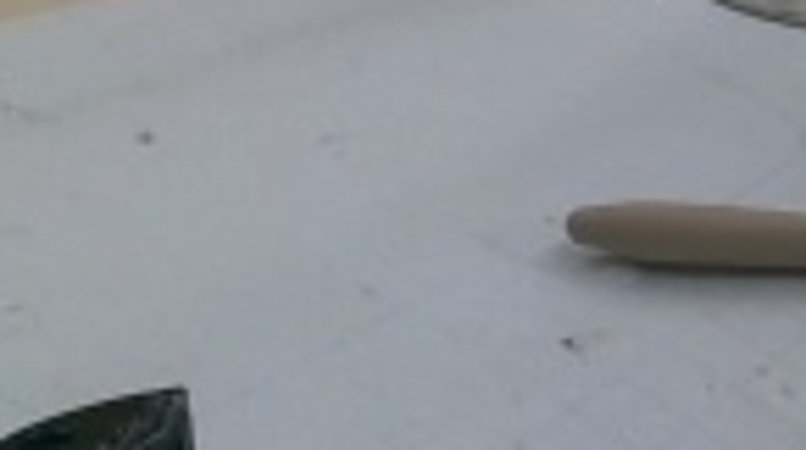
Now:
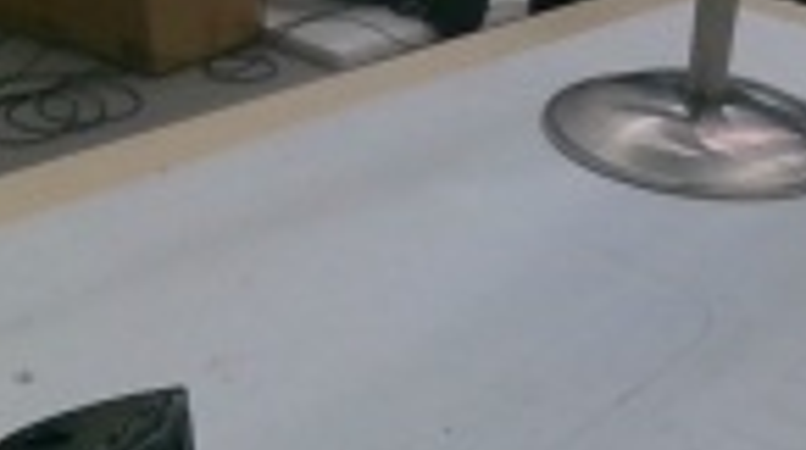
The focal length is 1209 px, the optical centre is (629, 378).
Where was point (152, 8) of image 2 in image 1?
out of view
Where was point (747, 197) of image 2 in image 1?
out of view
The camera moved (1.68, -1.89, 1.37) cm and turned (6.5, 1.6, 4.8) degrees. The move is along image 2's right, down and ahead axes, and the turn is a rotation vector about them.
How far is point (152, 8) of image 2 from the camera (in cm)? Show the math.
Match in image 1: out of view, so can't triangulate
Depth by eye ~ 206.7 cm
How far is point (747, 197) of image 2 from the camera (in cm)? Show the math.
Match in image 1: out of view, so can't triangulate
Depth by eye ~ 51.0 cm
